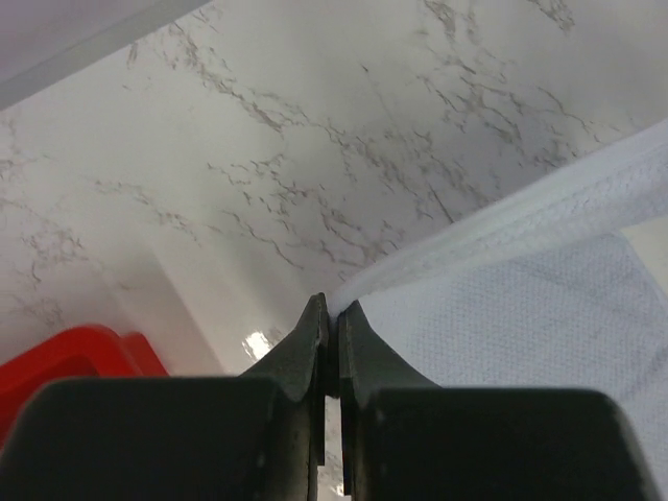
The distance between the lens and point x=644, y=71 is 30.9 cm.
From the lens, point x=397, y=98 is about 29.4 cm away.
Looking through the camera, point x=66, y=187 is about 27.7 cm away.
